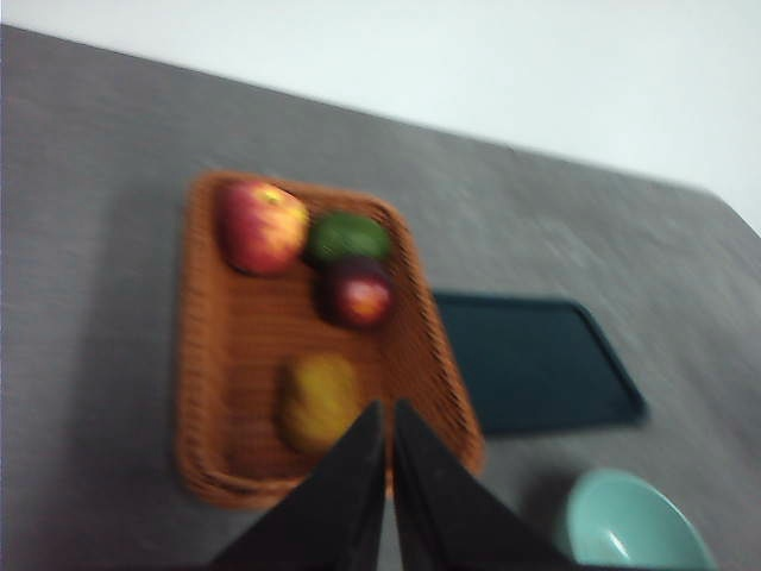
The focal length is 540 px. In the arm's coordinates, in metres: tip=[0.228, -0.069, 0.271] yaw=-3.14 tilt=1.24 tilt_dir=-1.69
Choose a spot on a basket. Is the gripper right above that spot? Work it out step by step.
Basket: pixel (214, 356)
Spot straight below the gripper: below the image
Gap right in the image ≈ -0.055 m
Gap up in the image ≈ 0.179 m
Image right, in the arm's axes = (cos(yaw), sin(yaw)) = (cos(-3.14), sin(-3.14)) = (-1.000, -0.002)
Image up, in the arm's axes = (-sin(yaw), cos(yaw)) = (0.002, -1.000)
Move = gap right × image right + gap up × image up = -0.055 × (-1.000, -0.002) + 0.179 × (0.002, -1.000) = (0.055, -0.179) m
Target = tip + move = (0.228, -0.069) + (0.055, -0.179) = (0.283, -0.248) m
Distance to move = √(0.055² + (-0.179)²) = 0.187 m
Lined up (within 0.02 m)? 0.187 ≥ 0.02, so no
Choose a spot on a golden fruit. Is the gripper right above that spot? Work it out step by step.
Golden fruit: pixel (318, 400)
Spot straight below the gripper: below the image
Gap right in the image ≈ 0.018 m
Gap up in the image ≈ 0.149 m
Image right, in the arm's axes = (cos(yaw), sin(yaw)) = (cos(-3.14), sin(-3.14)) = (-1.000, -0.002)
Image up, in the arm's axes = (-sin(yaw), cos(yaw)) = (0.002, -1.000)
Move = gap right × image right + gap up × image up = 0.018 × (-1.000, -0.002) + 0.149 × (0.002, -1.000) = (-0.018, -0.149) m
Target = tip + move = (0.228, -0.069) + (-0.018, -0.149) = (0.210, -0.218) m
Distance to move = √((-0.018)² + (-0.149)²) = 0.150 m
Lined up (within 0.02 m)? 0.150 ≥ 0.02, so no
